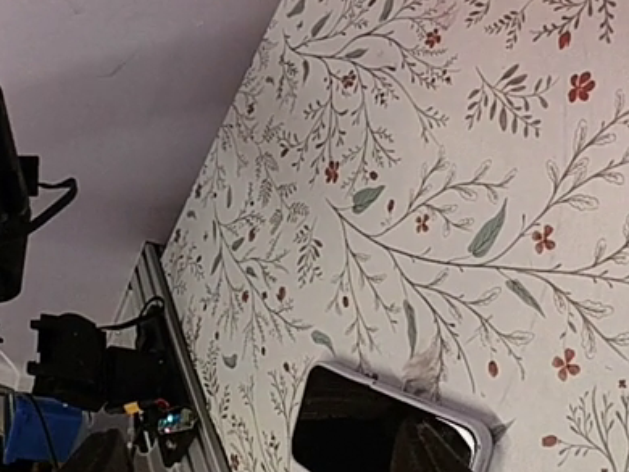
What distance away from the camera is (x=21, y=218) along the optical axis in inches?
8.47

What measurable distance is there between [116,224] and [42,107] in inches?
7.55

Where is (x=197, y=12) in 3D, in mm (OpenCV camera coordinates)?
(-134, -261, 594)

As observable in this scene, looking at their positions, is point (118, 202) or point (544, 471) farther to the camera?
point (118, 202)

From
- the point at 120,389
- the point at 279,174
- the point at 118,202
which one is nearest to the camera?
the point at 279,174

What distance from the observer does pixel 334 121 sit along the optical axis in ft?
1.406

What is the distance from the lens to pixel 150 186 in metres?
0.691

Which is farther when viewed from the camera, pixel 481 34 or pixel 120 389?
pixel 120 389

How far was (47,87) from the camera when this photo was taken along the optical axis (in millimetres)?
568

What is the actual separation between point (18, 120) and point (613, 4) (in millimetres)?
609

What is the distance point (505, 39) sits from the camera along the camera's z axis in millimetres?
298

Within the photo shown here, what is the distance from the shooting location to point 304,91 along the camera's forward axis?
0.477 m

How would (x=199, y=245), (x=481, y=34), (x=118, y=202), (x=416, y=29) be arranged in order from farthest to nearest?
(x=118, y=202) → (x=199, y=245) → (x=416, y=29) → (x=481, y=34)

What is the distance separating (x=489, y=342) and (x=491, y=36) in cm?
17.9

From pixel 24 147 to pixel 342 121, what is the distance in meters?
0.411

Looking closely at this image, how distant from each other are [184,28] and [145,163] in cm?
18.1

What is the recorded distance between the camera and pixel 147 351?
22.05 inches

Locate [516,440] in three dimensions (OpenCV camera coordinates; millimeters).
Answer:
(99, 100, 244)

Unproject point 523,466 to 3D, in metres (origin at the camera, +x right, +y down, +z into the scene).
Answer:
(0.101, 0.111, 0.236)

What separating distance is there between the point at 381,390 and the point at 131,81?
477mm

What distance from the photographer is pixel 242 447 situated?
429mm

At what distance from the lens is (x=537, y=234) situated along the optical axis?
26.1 centimetres

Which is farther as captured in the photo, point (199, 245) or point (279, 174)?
point (199, 245)
